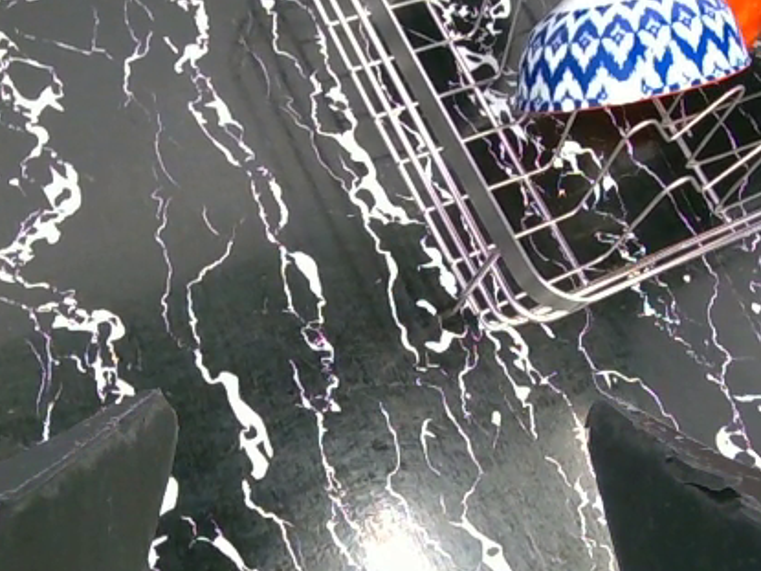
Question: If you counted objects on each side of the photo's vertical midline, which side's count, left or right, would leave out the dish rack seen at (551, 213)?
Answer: Left.

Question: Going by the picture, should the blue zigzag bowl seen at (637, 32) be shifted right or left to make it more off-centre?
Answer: Right.

